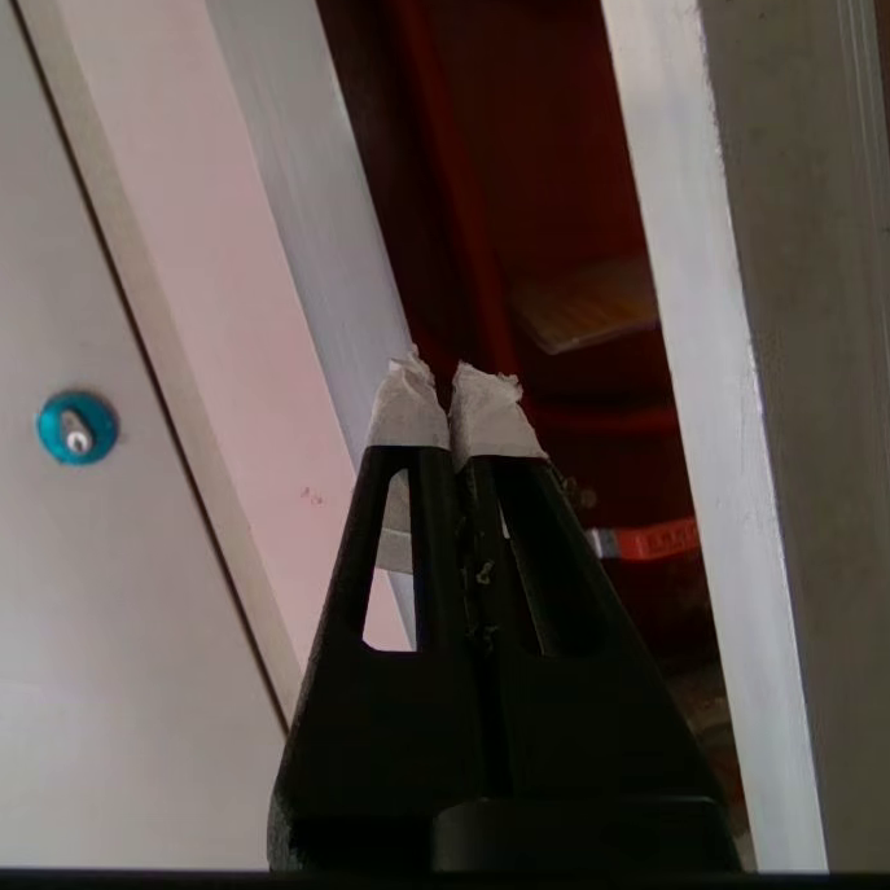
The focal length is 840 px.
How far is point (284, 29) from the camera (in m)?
0.29
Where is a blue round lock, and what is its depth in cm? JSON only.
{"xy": [74, 419], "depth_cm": 53.9}
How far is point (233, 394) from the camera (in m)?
0.52
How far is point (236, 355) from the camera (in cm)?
51.3
